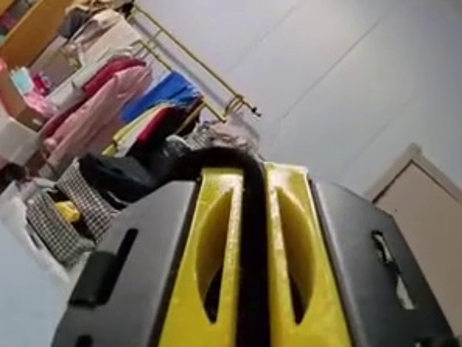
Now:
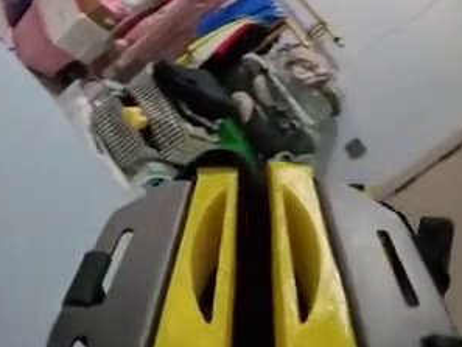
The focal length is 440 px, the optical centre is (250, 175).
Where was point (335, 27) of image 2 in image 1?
[251, 98]
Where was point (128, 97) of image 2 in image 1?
[59, 192]
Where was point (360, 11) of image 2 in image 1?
[272, 80]
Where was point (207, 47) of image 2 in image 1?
[131, 135]
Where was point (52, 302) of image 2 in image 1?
out of view
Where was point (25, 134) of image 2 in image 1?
out of view
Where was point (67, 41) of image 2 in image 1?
out of view
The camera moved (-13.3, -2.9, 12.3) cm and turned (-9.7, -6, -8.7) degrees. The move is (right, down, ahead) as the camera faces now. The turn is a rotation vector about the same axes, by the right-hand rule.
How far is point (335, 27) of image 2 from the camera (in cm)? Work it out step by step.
Same point in image 1: (251, 98)
Lens distortion: too large to triangulate
Estimated depth ≈ 305.3 cm
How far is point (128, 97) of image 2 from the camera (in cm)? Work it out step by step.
Same point in image 1: (59, 192)
Lens distortion: too large to triangulate
Estimated depth ≈ 222.5 cm
